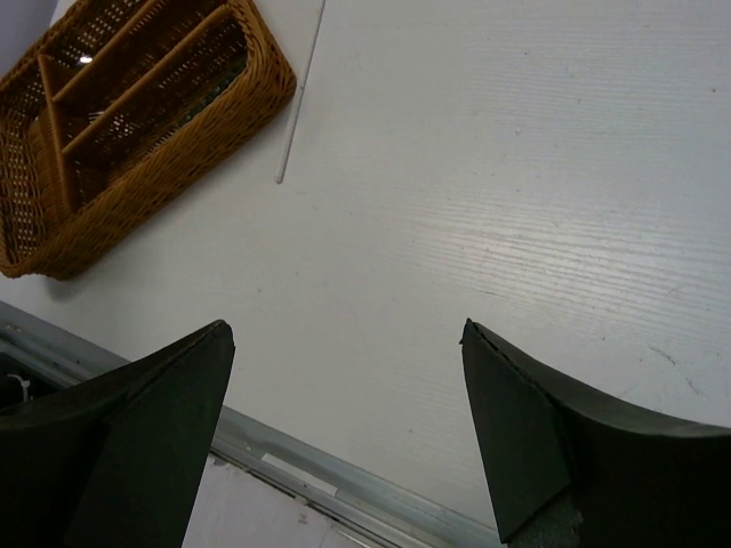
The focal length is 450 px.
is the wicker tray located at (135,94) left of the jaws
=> Yes.
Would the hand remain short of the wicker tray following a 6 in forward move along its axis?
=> Yes.
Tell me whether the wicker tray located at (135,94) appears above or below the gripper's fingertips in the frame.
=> Above.
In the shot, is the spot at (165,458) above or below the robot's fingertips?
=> Below.
